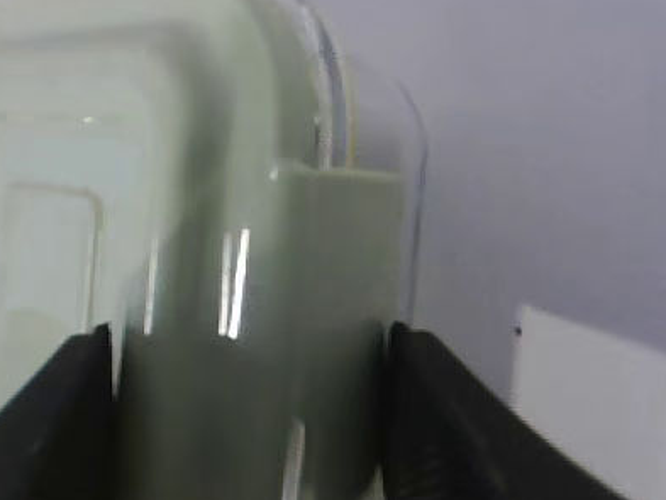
1. Find the distance between the lid near (131, 222) and the camera. A rough figure will do. Don't use digits.
One hundred thirteen millimetres.
2. Find the distance between the spot at (566, 450) and the camera. A rough figure will do. Don't use digits.
One hundred forty millimetres.
3. Find the distance between the spot at (646, 160) and the camera. A rough figure will do. Don't use digits.
One hundred thirty-one millimetres.
4. Find the distance between the spot at (544, 322) and the camera. A rough figure will do. Don't use digits.
One hundred forty-two millimetres.
5. Find the distance between the spot at (399, 82) and the camera. A rough figure will do. Don't use digits.
One hundred sixty millimetres.
